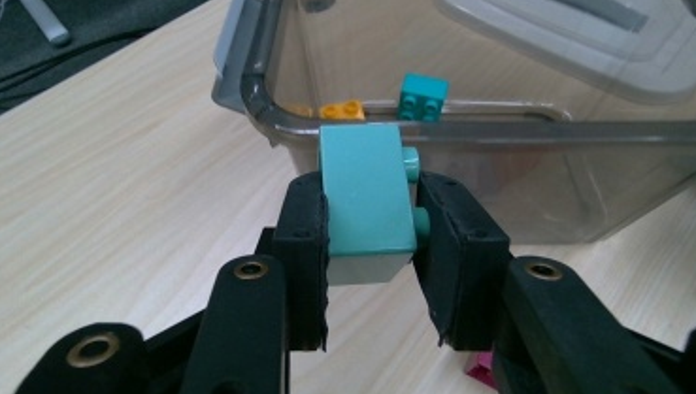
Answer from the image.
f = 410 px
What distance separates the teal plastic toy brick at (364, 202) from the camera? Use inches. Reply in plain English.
Maybe 3.8 inches.

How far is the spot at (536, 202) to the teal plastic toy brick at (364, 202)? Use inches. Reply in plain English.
About 6.0 inches apart.

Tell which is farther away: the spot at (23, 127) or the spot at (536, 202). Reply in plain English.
It's the spot at (23, 127).

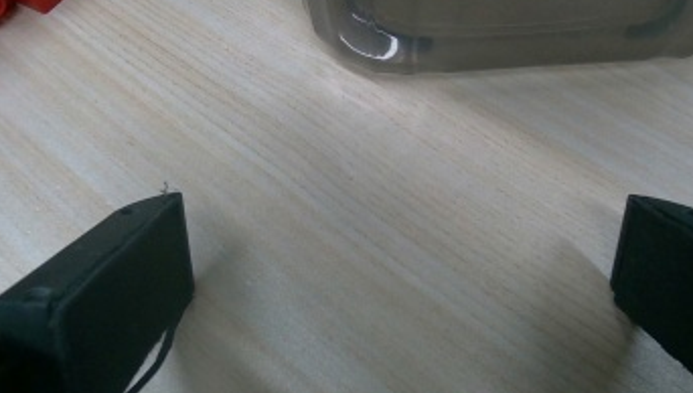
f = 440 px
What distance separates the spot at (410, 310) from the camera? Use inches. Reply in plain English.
Maybe 3.7 inches.

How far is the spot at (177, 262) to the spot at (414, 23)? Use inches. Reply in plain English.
About 3.7 inches apart.

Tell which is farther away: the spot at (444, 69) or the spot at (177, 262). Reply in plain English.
It's the spot at (444, 69).

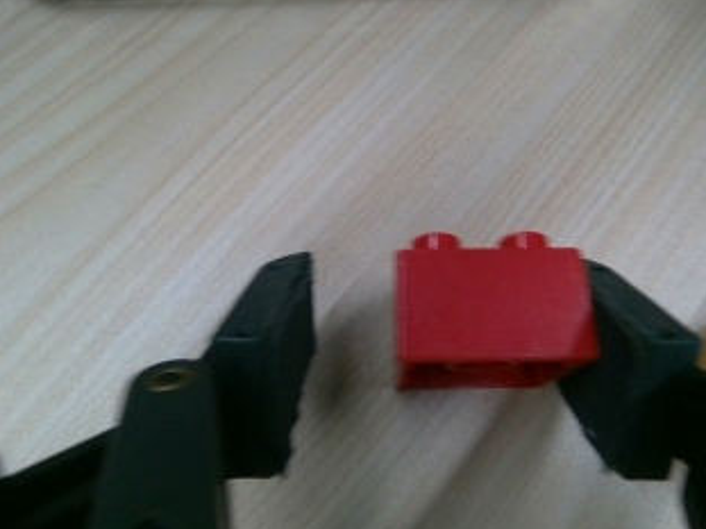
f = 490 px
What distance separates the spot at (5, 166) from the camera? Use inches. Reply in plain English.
Maybe 5.3 inches.

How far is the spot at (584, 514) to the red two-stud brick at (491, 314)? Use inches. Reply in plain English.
About 2.0 inches apart.

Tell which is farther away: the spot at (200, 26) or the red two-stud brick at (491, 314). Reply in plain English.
It's the spot at (200, 26).

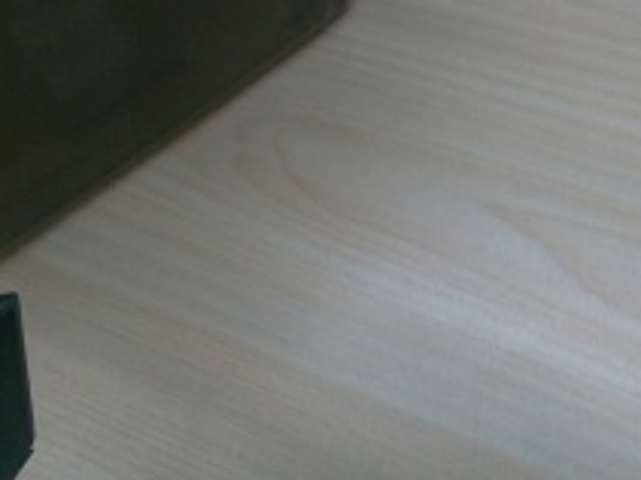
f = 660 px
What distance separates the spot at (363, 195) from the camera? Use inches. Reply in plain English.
Maybe 8.1 inches.

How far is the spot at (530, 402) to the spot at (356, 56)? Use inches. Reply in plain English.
About 5.2 inches apart.

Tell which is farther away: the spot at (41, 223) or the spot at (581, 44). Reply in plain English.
It's the spot at (581, 44).

